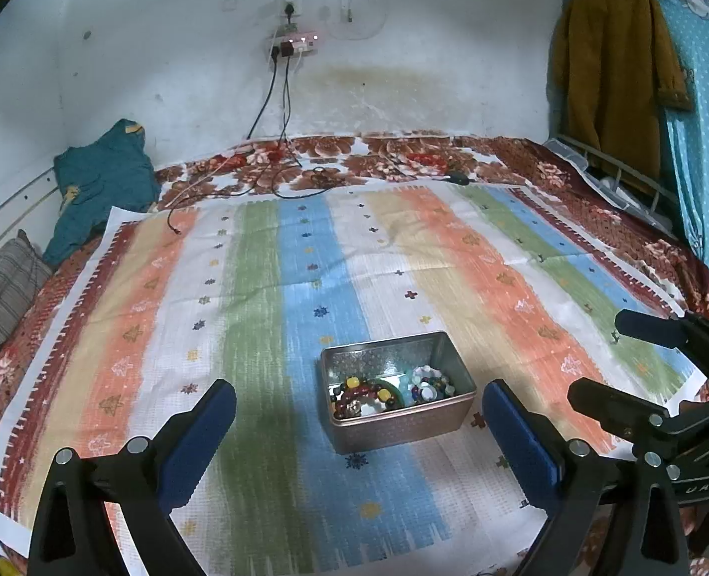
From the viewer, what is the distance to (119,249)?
1.964 feet

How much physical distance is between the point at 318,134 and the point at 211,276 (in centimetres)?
75.1

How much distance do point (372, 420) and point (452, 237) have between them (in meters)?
0.468

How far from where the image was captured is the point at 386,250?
566mm

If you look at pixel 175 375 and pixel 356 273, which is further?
pixel 356 273

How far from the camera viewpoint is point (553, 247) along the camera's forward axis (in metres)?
0.612

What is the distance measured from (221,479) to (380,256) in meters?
0.437

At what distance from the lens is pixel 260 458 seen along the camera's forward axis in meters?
0.264

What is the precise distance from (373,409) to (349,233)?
0.395m

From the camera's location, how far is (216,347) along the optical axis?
1.251ft

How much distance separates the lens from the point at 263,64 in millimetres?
818

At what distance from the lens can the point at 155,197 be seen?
789 mm

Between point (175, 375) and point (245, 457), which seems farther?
point (175, 375)

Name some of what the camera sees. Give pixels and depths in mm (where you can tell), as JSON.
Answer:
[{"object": "rectangular metal tin", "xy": [402, 425], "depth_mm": 262}, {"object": "striped cloth", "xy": [254, 319], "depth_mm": 430}, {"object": "floral sheet", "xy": [402, 153], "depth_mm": 981}, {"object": "teal garment", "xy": [98, 184]}]

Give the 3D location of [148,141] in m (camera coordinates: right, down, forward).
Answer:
(-0.782, -0.561, 0.870)

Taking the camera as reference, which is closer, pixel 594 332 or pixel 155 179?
pixel 594 332

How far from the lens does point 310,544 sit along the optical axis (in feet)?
0.632

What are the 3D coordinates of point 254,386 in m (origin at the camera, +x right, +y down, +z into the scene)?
(-0.119, 0.116, 0.336)
